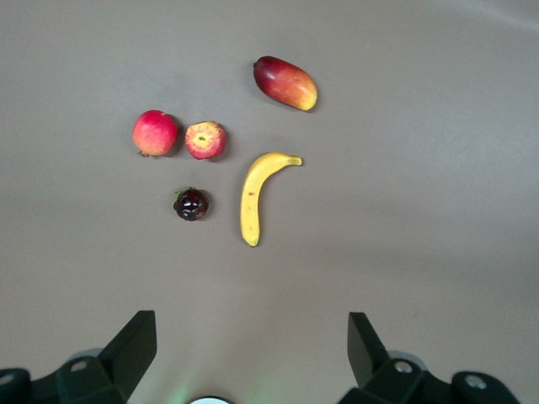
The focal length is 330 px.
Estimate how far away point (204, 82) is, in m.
0.599
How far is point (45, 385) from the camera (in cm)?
10.2
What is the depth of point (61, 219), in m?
0.659
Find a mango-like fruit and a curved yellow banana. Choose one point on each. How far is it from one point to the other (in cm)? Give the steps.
Mango-like fruit: pixel (281, 80), depth ≈ 53.9 cm
Curved yellow banana: pixel (272, 162), depth ≈ 58.9 cm
Gap across the image ≈ 13.0 cm
Depth gap = 58.9 - 53.9 = 5.0 cm
Total distance = √(gap across the image² + depth gap²) = √(13.0² + 5.0²) = 13.9 cm
